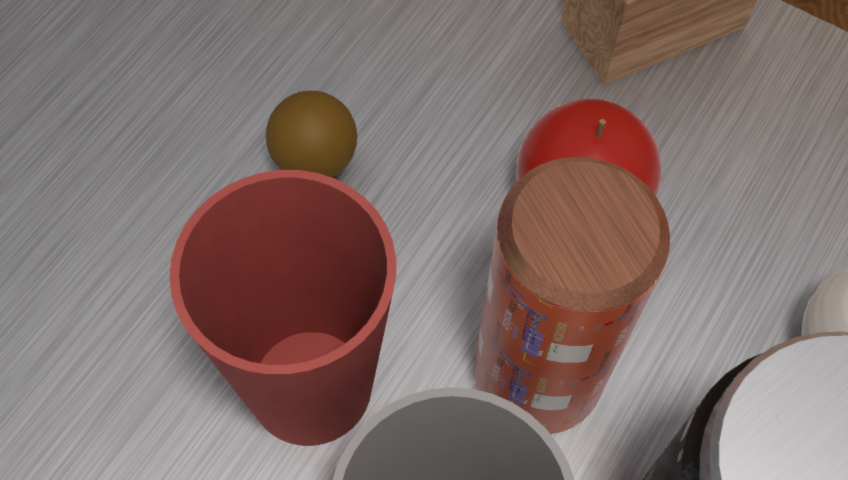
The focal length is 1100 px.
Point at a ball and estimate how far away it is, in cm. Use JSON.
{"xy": [311, 133], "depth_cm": 46.2}
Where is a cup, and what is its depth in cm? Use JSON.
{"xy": [289, 298], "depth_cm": 43.2}
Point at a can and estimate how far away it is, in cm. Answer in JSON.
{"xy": [567, 286], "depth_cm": 32.6}
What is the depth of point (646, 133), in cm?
45.2
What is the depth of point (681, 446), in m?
0.310
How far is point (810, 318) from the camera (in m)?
0.432
